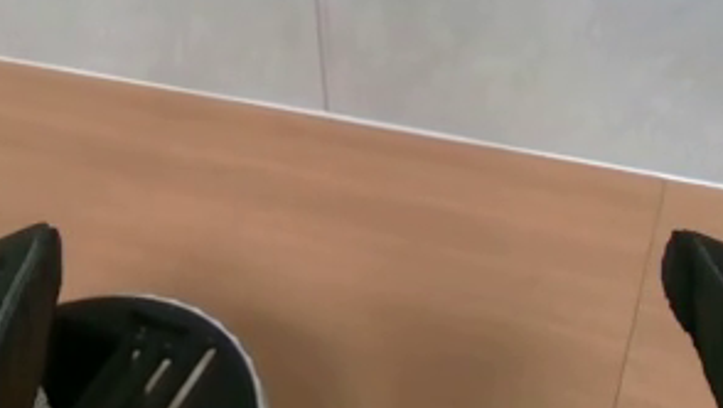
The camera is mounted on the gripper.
Checking: how far is the spot at pixel (119, 394) from my camera right now? I need it in inches.
Answer: roughly 13 inches
camera to the spot at pixel (330, 313) longer than camera to the spot at pixel (244, 143)?
Answer: no
What depth would a depth sensor at the camera report for the spot at pixel (200, 330)? I need it in inches.
Answer: roughly 14 inches
between the spot at pixel (564, 293) and the spot at pixel (463, 138) which is further from camera
Answer: the spot at pixel (463, 138)
How far is the spot at pixel (463, 138) away from the spot at pixel (244, 143)? I need it in inches.
Answer: roughly 8 inches
distance the spot at pixel (249, 224) and the spot at pixel (200, 330)
I need it in inches.
Answer: roughly 14 inches
Between the spot at pixel (330, 313) and the spot at pixel (564, 293), how far is it? I need it in inches.
Answer: roughly 7 inches
Tell me the distance from the camera to the spot at pixel (249, 224). I need it in inches.
Answer: roughly 27 inches
